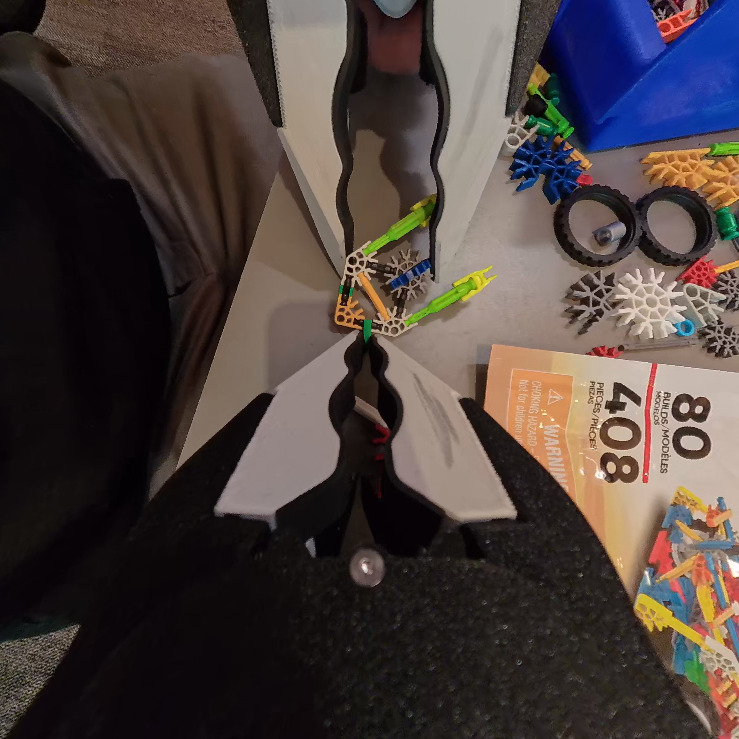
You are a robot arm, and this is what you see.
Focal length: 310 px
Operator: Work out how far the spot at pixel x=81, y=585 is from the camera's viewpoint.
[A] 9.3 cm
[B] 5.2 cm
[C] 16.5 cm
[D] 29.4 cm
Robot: C
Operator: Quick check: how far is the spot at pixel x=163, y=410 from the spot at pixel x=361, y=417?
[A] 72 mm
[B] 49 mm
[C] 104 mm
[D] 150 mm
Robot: D
